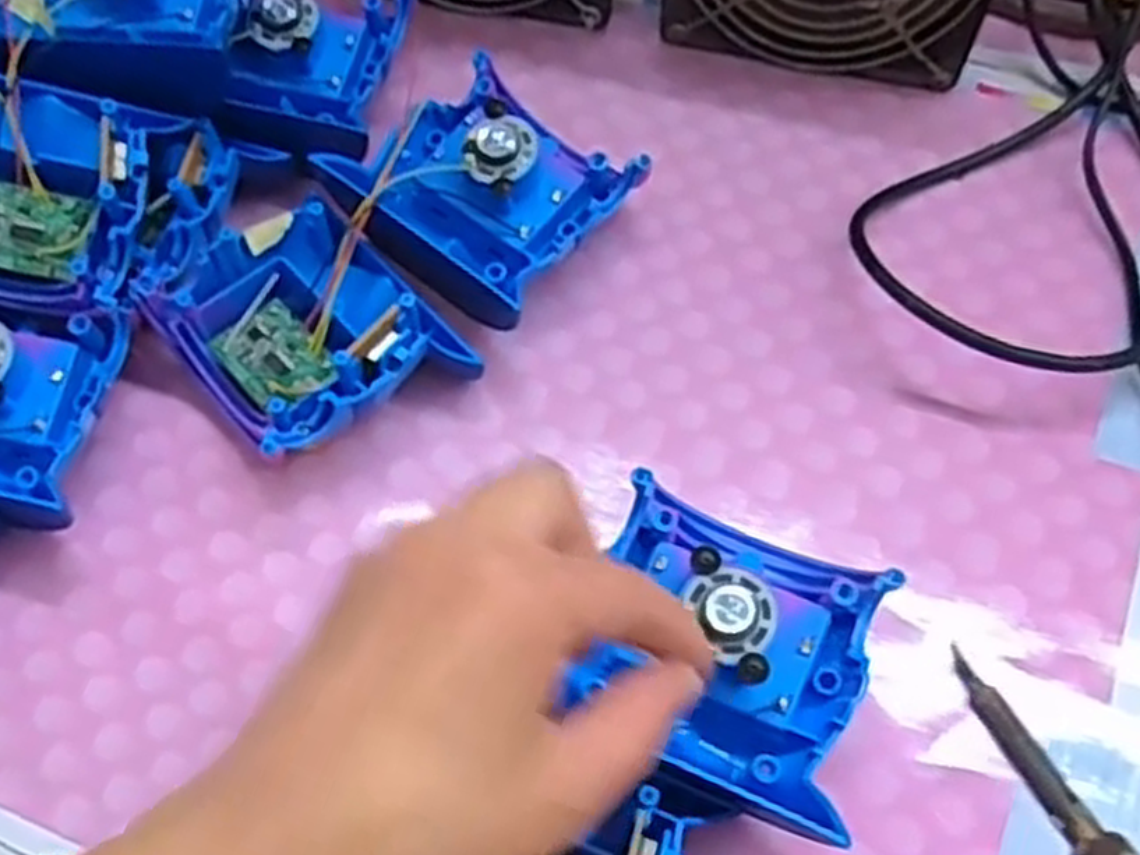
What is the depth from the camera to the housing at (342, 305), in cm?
39.5
